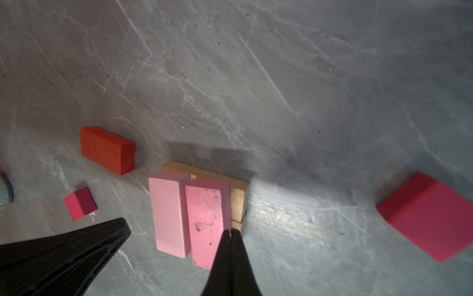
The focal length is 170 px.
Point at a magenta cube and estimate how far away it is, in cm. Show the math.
Position in the image: (79, 201)
Opposite edges: (68, 209), (92, 198)
Apparent size = √((92 − 68)² + (209 − 198)²) = 26 px
Actual size ≈ 3.2 cm
Distance = focal length × actual size / apparent size = 170 × 3.2 / 26 = 20.9 cm
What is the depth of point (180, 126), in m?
0.145
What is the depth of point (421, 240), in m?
0.086
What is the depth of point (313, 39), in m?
0.101
